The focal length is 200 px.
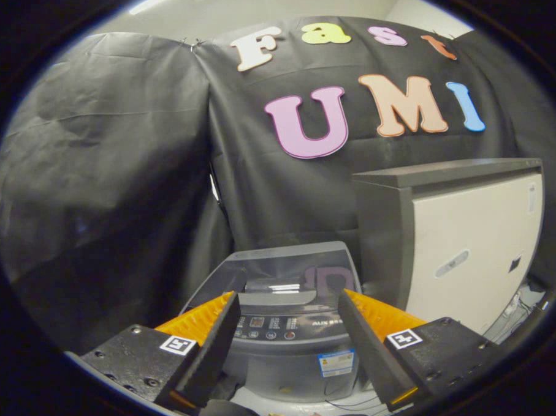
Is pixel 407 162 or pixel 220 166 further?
pixel 220 166

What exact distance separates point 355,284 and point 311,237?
0.369 metres

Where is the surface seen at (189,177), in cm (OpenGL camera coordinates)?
(-29.7, 12.0, -62.3)

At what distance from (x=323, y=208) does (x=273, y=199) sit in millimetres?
182

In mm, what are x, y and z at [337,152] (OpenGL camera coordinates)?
(198, 219, -634)

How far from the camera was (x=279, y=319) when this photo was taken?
0.299 m

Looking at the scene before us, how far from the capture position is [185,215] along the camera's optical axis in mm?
598

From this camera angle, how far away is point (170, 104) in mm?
514

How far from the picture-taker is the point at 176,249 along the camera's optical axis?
54.4cm

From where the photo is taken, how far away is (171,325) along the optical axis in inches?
3.29

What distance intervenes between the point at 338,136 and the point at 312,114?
12.8 cm

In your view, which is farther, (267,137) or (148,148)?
(267,137)

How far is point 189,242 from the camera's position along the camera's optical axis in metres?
0.605

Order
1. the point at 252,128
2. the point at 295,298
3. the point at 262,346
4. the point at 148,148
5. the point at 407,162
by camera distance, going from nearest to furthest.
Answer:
the point at 262,346, the point at 295,298, the point at 148,148, the point at 407,162, the point at 252,128

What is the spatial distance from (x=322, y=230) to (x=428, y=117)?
25.27 inches

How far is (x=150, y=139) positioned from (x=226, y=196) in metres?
0.365

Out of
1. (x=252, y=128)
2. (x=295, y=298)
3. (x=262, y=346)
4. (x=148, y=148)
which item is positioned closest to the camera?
(x=262, y=346)

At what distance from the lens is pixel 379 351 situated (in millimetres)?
57

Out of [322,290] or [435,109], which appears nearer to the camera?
[322,290]

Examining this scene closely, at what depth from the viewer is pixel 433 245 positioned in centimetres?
14.7

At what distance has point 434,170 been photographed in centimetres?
13.2

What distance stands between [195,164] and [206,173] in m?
0.074

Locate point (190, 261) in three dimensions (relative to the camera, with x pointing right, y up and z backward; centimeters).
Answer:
(-28.7, -19.6, -58.8)
